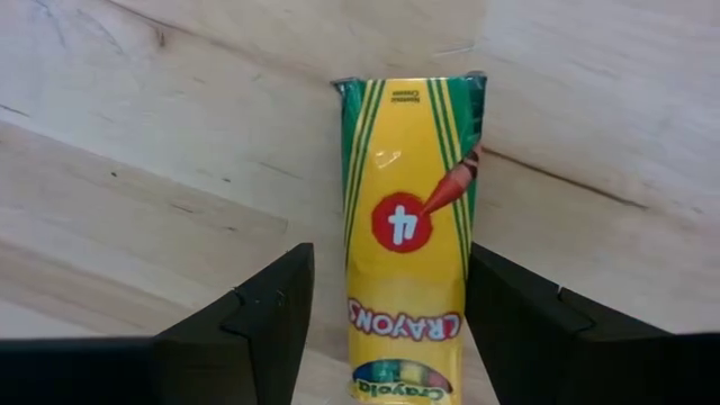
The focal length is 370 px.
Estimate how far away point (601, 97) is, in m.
0.10
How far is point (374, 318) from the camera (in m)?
0.10
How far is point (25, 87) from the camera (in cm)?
12.0
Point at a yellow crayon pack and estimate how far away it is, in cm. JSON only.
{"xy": [411, 117], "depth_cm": 8.7}
